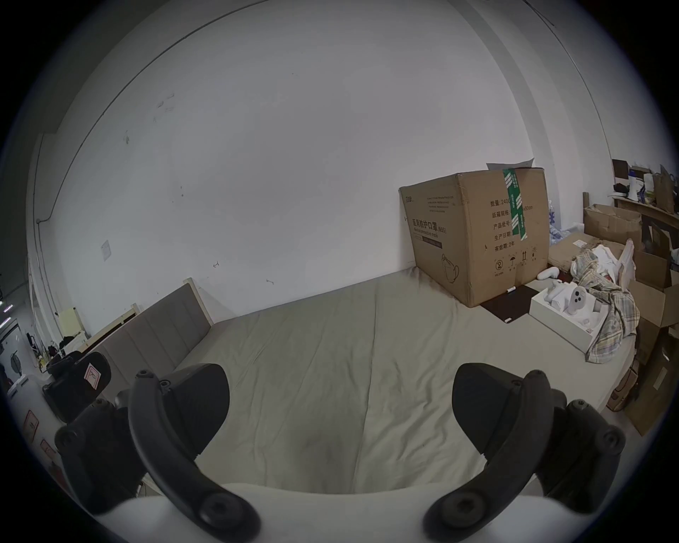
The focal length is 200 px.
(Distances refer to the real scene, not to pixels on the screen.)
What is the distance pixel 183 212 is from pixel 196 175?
269 mm

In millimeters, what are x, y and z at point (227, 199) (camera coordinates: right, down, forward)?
(-685, -446, 1064)

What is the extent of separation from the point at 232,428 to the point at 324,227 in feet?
3.463

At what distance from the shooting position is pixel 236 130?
938mm

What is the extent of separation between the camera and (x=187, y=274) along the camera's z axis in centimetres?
117.9

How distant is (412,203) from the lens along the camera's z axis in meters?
0.990

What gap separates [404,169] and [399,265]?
0.601m

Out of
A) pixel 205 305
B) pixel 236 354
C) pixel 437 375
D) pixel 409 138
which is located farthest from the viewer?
pixel 205 305

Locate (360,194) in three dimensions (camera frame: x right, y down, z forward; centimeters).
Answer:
(12.5, -44.7, 110.5)

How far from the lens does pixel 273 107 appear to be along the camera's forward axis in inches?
35.93

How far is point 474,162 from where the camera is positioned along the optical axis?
1.039 m

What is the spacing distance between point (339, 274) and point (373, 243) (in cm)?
28.0

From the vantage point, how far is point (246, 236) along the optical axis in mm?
1140

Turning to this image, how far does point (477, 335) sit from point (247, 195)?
1.312 metres

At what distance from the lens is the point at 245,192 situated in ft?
3.485

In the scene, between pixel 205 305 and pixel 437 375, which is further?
pixel 205 305

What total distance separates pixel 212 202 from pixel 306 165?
63.3 cm

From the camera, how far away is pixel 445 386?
409 mm

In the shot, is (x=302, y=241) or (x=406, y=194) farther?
(x=302, y=241)

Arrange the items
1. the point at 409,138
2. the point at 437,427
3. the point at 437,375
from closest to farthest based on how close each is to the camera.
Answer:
the point at 437,427 < the point at 437,375 < the point at 409,138

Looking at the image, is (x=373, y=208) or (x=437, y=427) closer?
(x=437, y=427)

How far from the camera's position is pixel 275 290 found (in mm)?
1248

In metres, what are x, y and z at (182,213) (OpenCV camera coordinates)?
(-1.065, -0.394, 1.056)
